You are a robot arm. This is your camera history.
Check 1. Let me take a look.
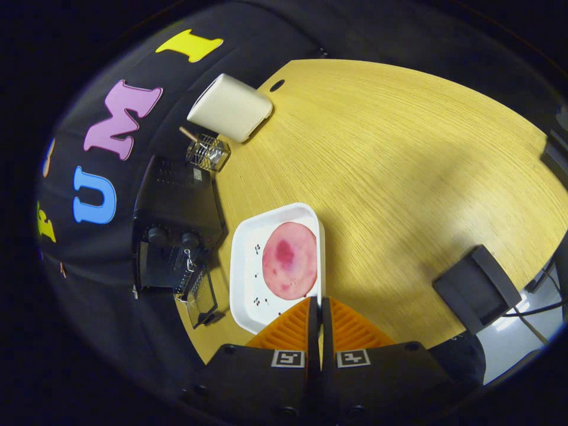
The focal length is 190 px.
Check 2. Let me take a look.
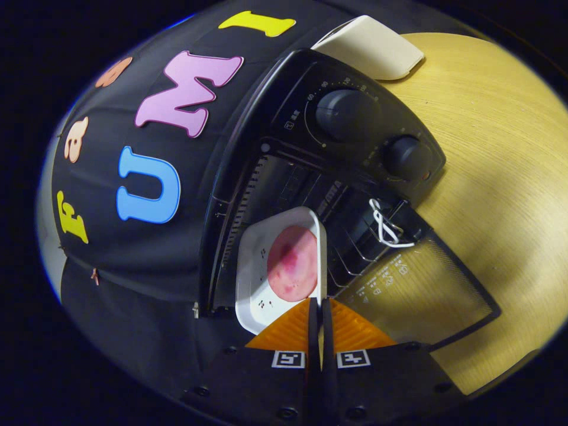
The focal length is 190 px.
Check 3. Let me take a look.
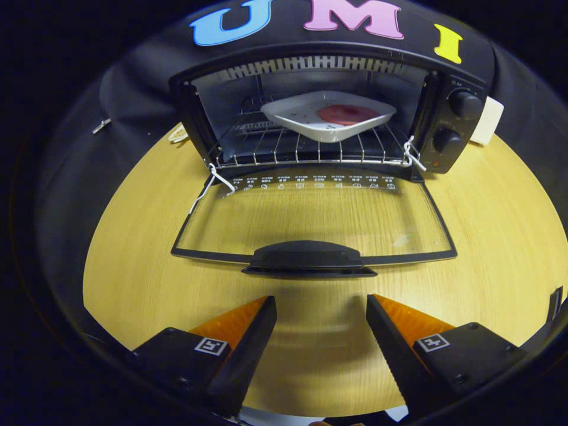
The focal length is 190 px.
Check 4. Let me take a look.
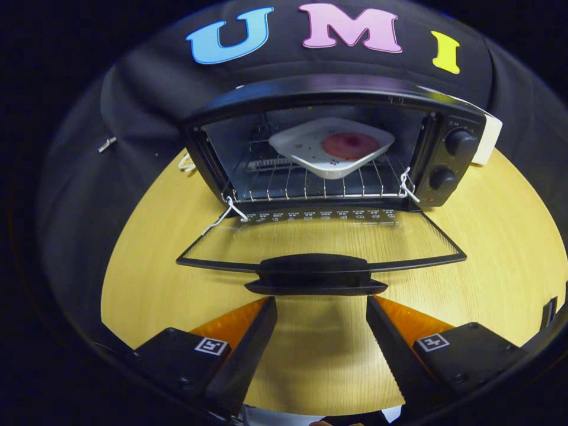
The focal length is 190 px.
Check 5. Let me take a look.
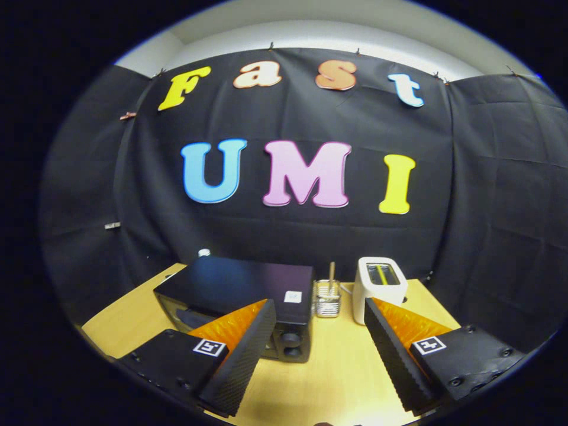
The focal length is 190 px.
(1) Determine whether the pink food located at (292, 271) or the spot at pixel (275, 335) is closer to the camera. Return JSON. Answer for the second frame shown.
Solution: {"result": "spot at pixel (275, 335)"}
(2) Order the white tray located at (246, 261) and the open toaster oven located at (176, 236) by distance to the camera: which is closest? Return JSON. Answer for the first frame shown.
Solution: {"result": "white tray"}
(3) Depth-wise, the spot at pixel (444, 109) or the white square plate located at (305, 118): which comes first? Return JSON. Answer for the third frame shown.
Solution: {"result": "spot at pixel (444, 109)"}
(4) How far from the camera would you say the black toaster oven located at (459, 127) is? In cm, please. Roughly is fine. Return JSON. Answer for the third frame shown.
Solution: {"result_cm": 13}
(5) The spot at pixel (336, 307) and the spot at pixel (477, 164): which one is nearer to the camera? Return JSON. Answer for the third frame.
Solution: {"result": "spot at pixel (336, 307)"}
